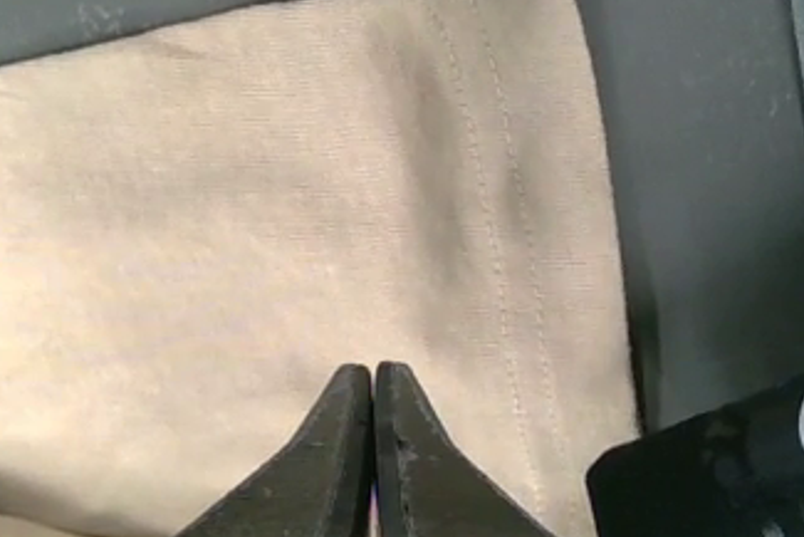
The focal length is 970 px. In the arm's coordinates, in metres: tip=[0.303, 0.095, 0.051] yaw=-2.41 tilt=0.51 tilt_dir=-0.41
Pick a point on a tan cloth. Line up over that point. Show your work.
Tan cloth: at (55, 290)
Going straight down, the gripper lands at: (422, 277)
Error right in the picture ≈ -0.079 m
Error up in the picture ≈ -0.011 m
Picture right, in the arm's axes = (cos(yaw), sin(yaw)) = (cos(-2.41), sin(-2.41)) = (-0.744, -0.668)
Picture up, in the arm's axes = (-sin(yaw), cos(yaw)) = (0.668, -0.744)
Move = error right · picture right + error up · picture up = -0.079 · (-0.744, -0.668) + (-0.011) · (0.668, -0.744) = (0.051, 0.061) m
Goal = tip + move = (0.303, 0.095) + (0.051, 0.061) = (0.354, 0.156) m
Distance to move = √(0.051² + 0.061²) = 0.080 m
Already lined up (within 0.02 m)? 0.080 ≥ 0.02, so no
